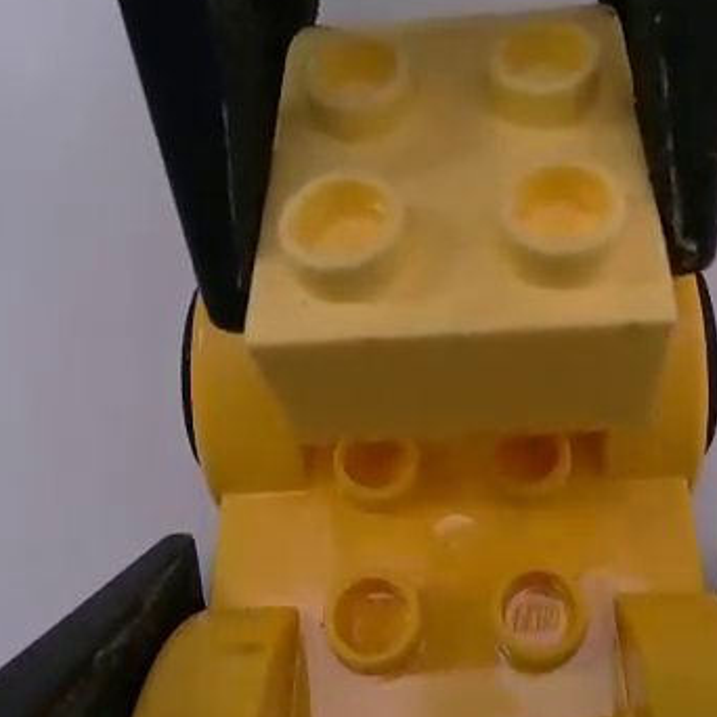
required lateral move for the yellow block at (221,709) = Left.
camera-to-yellow block at (221,709) distance = 6.8 cm.
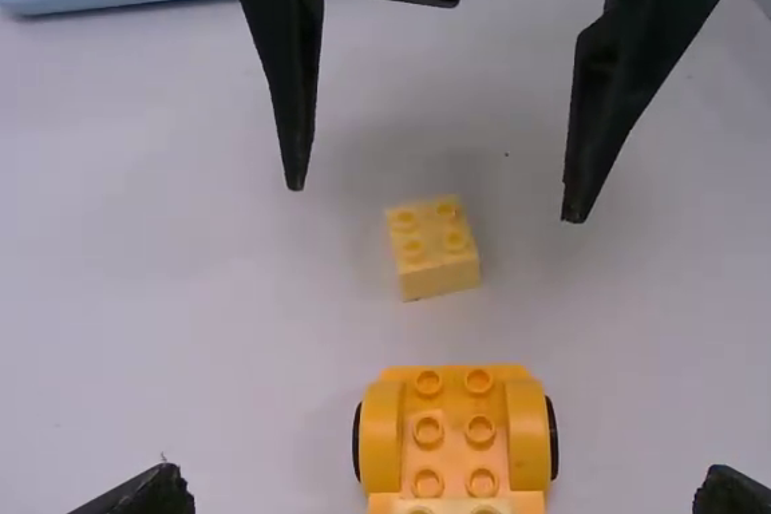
camera-to-yellow lego build at (434,250) distance = 20.5 cm.
